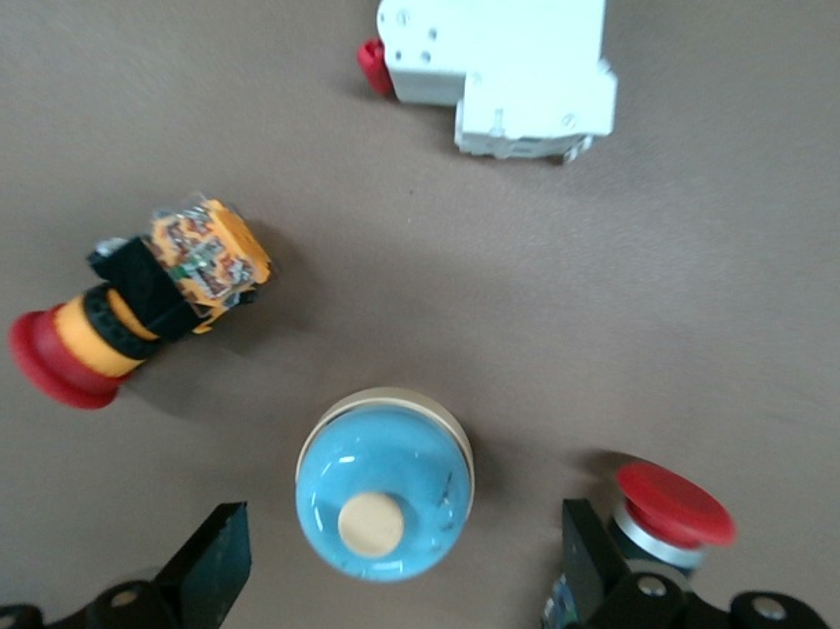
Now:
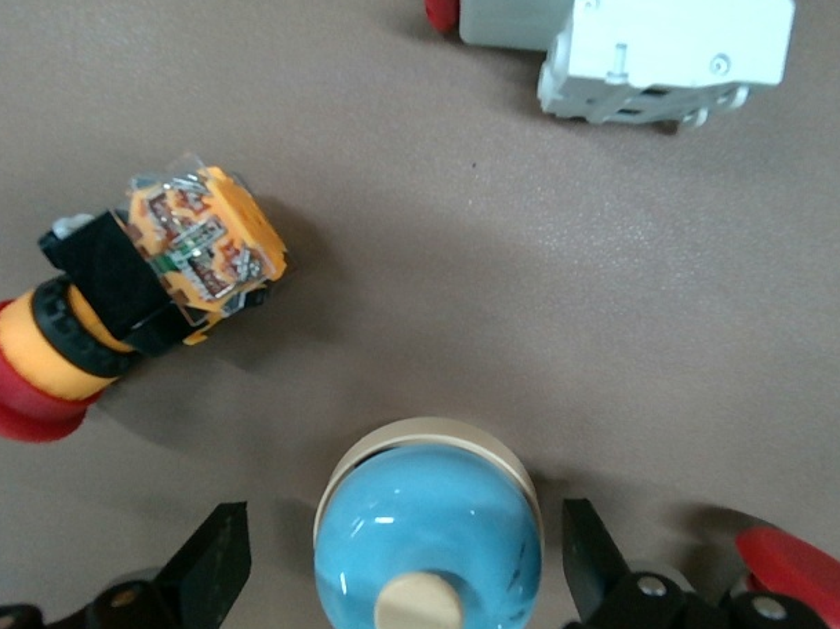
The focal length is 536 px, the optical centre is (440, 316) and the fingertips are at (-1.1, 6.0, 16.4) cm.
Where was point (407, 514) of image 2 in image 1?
[364, 454]
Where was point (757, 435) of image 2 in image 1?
[639, 394]
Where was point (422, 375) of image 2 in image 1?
[378, 355]
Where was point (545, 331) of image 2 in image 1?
[471, 317]
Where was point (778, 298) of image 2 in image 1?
[648, 287]
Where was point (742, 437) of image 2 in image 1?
[628, 396]
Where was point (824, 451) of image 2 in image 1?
[691, 405]
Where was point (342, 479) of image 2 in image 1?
[317, 433]
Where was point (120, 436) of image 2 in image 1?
[144, 409]
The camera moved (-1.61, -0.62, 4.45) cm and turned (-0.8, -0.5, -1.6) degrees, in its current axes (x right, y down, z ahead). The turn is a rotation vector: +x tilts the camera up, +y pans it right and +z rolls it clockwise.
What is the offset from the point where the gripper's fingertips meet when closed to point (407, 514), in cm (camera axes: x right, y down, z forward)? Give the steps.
In image 1: (364, 454)
Lens distortion: small
With the camera's turn undone = (364, 454) rotated by (0.8, 0.5, 1.6) degrees = (365, 444)
Shift in y = 444 − 514 = -70 px
Pixels from centre = 444 − 316 = 128 px
Depth = (focal length × move down − pixels from centre × move ahead) / shift = (536 × (-0.62) − 128 × 4.45) / (-70) = (-332.32 − 569.6) / (-70) = -901.92 / (-70) = 12.9 cm
Right of the camera = (x − centre x) × depth / focal length = (407 − 440) × 12.9 / 536 = -0.8 cm
Down from the camera = (y − centre y) × depth / focal length = (514 − 316) × 12.9 / 536 = 4.8 cm
Offset = (right, down, depth) − fingertips = (-0.8, 4.8, 12.9) − (-1.1, 6.0, 16.4) = (0.3, -1.2, -3.5) cm
Between the fingers? maybe
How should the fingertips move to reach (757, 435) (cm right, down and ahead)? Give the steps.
In image 1: (639, 394)
Lens distortion: small
With the camera's turn undone = (639, 394) rotated by (0.8, 0.5, 1.6) degrees = (642, 392)
Shift in x = 642 − 757 = -115 px
Pixels from centre = 642 − 440 = 202 px
Depth = (focal length × move right − pixels from centre × move ahead) / shift = (536 × (-1.61) − 202 × 4.45) / (-115) = (-862.96 − 898.9) / (-115) = -1761.86 / (-115) = 15.3 cm
Right of the camera ≈ 9.2 cm
Down from the camera ≈ 3.4 cm
Offset = (right, down, depth) − fingertips = (9.2, 3.4, 15.3) − (-1.1, 6.0, 16.4) = (10.3, -2.6, -1.1) cm
Between the fingers? no
